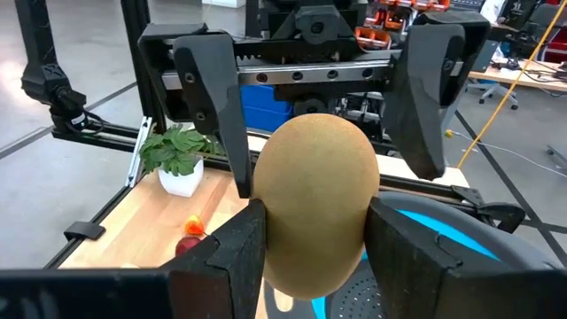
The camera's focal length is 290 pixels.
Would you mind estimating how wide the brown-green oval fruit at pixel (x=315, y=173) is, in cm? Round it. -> 4 cm
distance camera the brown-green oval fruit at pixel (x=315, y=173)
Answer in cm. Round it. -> 10 cm
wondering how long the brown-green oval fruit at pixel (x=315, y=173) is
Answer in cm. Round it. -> 7 cm
